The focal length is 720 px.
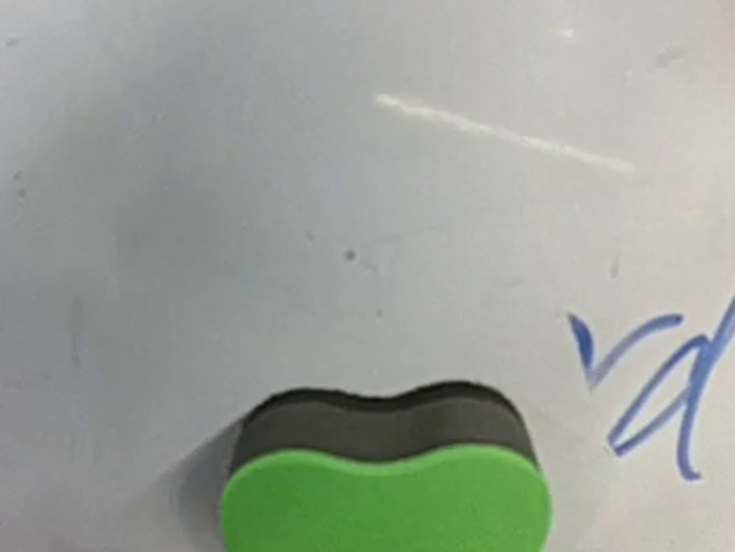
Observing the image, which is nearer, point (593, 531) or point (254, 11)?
point (254, 11)

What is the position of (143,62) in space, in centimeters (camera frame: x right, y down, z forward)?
(-2.5, -2.3, 7.5)

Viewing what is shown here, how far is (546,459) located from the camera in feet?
0.330

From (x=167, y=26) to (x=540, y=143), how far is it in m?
0.045

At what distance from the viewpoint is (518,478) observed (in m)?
0.080

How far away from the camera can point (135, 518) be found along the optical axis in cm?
9.9

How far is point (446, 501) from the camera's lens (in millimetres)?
81

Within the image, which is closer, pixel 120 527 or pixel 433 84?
pixel 433 84

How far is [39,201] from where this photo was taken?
0.080 meters

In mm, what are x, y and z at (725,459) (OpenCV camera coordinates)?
(58, 30, 104)

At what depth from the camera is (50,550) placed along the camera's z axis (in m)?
0.101

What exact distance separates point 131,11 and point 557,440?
3.14 inches

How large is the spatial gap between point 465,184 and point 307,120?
20 mm

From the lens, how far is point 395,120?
80 mm

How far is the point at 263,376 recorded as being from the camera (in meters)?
0.091

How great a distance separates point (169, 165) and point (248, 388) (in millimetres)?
31

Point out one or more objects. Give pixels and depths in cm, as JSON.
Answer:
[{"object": "board", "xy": [105, 188], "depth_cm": 8.0}, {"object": "green eraser", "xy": [386, 518], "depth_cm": 8.2}]
